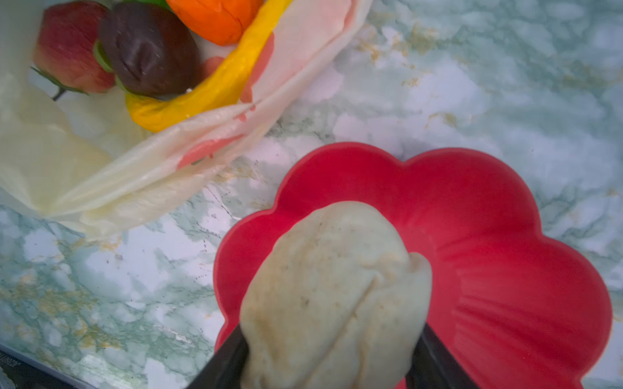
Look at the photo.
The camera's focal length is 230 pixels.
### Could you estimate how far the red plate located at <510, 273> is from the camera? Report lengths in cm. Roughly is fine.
Somewhere near 15 cm.

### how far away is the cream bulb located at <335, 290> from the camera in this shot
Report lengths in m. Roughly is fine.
It's roughly 0.07 m from the lens.

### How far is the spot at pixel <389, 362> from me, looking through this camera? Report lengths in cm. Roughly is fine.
The camera is 7 cm from the spot at pixel <389, 362>.

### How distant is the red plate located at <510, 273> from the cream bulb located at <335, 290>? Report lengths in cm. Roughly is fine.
About 15 cm.

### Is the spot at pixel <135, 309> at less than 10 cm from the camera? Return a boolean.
False

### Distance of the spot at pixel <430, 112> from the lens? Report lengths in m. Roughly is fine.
Approximately 0.17 m.

